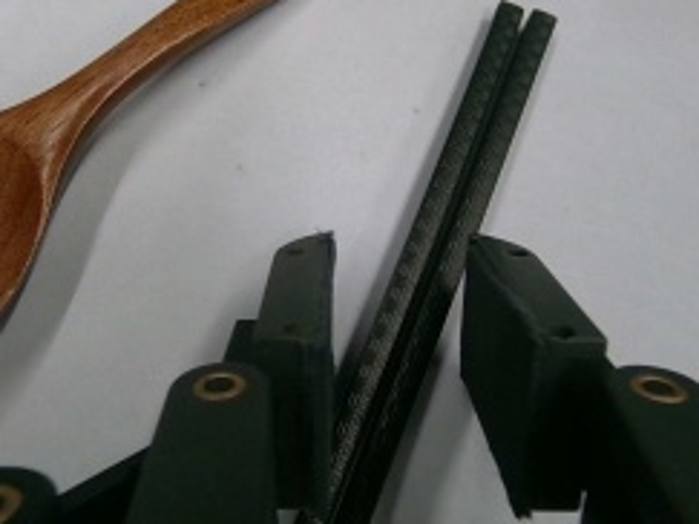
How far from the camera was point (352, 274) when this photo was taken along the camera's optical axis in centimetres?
11.9

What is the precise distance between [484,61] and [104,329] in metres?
0.096

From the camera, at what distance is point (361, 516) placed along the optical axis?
0.334 feet

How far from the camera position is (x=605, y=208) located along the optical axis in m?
0.132

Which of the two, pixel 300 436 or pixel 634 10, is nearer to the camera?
pixel 300 436

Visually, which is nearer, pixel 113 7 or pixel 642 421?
pixel 642 421

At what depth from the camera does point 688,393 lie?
0.224ft

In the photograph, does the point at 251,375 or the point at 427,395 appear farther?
the point at 427,395

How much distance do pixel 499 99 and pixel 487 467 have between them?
0.250 ft

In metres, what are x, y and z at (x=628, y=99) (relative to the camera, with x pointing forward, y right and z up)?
(0.143, 0.064, 0.038)

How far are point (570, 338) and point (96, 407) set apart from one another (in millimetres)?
77

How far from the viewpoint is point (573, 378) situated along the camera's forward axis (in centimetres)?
7.3

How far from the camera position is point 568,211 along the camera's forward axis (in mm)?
130

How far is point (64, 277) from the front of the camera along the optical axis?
11.2cm

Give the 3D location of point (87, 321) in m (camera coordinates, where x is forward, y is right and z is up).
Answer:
(0.110, -0.046, -0.010)

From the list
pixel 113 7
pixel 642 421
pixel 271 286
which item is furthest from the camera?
pixel 113 7

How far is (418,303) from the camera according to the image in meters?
0.116

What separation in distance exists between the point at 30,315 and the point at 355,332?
58 mm

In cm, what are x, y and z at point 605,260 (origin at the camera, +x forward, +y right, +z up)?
(12.7, 5.2, 0.0)

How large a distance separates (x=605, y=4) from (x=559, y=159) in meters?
0.049

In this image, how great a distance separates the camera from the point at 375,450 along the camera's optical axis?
10.6cm

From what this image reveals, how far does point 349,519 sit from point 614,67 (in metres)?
0.117

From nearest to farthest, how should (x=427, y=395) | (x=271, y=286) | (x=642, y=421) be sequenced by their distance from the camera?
(x=642, y=421)
(x=271, y=286)
(x=427, y=395)
